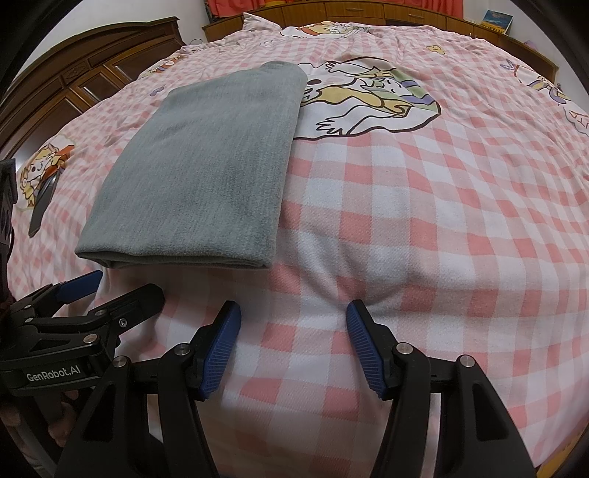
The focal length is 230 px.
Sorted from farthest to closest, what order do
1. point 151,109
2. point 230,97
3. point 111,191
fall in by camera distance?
point 151,109 > point 230,97 > point 111,191

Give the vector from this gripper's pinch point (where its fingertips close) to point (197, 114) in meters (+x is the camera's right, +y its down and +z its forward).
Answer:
(-0.076, -0.138, 0.010)

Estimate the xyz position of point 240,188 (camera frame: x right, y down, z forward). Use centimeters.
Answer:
(-2.5, -2.7, 10.1)

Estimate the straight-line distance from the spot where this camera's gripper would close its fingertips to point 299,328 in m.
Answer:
0.022

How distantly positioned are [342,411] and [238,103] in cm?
19.5

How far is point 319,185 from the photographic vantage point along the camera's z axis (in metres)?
0.123

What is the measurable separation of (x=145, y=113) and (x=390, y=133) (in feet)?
1.527

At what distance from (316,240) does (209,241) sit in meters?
0.051

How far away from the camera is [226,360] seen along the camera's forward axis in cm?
8.8

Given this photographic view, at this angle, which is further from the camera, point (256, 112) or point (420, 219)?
point (256, 112)

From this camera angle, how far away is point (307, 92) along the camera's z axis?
191 mm

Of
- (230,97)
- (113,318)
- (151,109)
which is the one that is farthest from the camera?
(151,109)

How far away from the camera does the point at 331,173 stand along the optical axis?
0.415ft

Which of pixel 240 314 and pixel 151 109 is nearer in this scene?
pixel 240 314

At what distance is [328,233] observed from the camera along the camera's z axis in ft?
0.364

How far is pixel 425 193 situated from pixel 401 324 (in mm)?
73

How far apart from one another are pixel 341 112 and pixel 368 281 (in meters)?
0.141

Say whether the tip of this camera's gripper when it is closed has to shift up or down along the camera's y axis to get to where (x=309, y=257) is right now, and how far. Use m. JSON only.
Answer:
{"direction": "up", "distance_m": 0.031}

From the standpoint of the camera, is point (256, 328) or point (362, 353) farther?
point (256, 328)

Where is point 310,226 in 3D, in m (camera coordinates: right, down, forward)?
(0.008, -0.010, 0.114)

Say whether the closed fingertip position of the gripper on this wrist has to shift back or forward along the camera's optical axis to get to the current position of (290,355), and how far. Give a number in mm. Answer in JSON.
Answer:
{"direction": "back", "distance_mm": 28}

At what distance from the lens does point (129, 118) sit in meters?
0.329

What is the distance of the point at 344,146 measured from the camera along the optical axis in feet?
0.455

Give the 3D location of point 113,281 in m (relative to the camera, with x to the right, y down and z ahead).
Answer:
(-0.141, 0.027, 0.133)

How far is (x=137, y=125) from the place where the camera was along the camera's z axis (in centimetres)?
31.8

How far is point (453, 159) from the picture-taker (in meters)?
0.128

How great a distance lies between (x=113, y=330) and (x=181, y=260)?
5.7 centimetres
